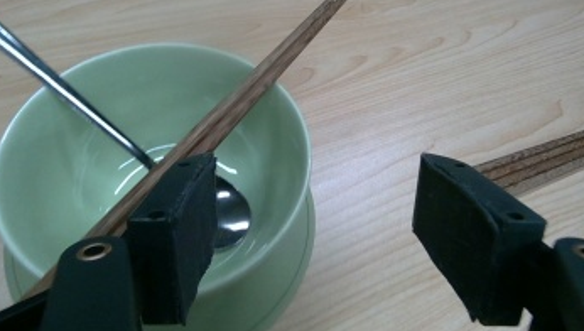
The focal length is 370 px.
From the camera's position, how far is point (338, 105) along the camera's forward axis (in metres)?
0.266

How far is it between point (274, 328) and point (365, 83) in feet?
0.616

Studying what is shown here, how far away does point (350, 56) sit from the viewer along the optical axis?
11.74 inches

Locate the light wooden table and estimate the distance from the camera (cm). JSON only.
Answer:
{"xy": [470, 49], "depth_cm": 32.6}

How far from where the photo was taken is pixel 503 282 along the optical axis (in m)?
0.072

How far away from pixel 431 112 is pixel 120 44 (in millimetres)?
238

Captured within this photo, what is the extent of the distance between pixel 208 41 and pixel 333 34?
4.14 inches

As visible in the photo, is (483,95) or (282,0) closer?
(483,95)

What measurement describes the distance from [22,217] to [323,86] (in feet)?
0.670

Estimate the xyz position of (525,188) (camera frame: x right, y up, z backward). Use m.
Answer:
(0.155, -0.015, -0.246)

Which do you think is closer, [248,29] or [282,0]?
[248,29]

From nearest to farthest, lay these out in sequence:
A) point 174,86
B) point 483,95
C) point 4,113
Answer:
point 174,86
point 4,113
point 483,95

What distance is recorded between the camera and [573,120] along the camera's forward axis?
11.60 inches

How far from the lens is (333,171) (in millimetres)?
235

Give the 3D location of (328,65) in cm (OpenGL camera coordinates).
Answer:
(2.8, 7.9, -28.9)

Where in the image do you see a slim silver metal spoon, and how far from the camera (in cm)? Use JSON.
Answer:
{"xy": [31, 61], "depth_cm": 14.6}

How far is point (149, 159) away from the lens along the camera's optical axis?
174 millimetres

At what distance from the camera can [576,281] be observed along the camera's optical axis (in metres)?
0.059

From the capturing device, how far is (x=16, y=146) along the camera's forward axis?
0.138m

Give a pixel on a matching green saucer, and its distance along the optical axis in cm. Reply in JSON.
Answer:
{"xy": [277, 293], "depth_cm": 18.4}

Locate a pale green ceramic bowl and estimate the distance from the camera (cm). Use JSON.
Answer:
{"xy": [49, 151], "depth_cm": 15.6}
